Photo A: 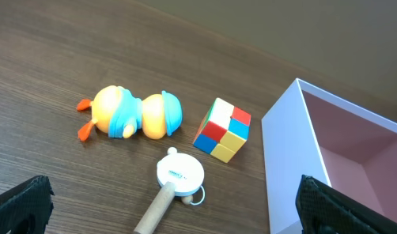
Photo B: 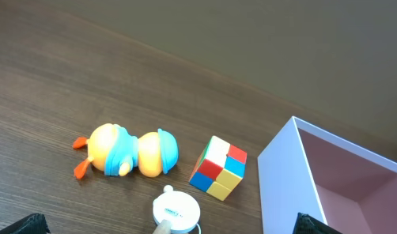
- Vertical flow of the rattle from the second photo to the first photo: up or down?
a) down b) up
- b) up
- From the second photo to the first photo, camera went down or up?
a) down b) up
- a) down
